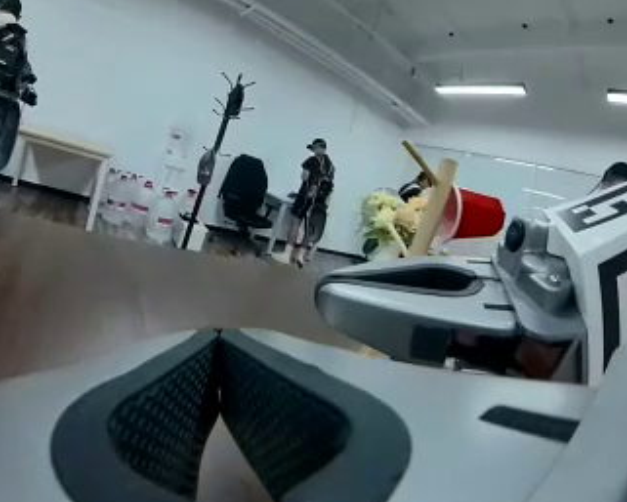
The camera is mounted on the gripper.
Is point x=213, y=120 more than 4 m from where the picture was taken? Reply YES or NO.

NO

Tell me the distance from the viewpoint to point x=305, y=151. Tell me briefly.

Depth: 4.04 m.

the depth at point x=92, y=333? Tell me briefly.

Roughly 0.29 m.

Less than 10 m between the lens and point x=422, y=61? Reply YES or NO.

YES

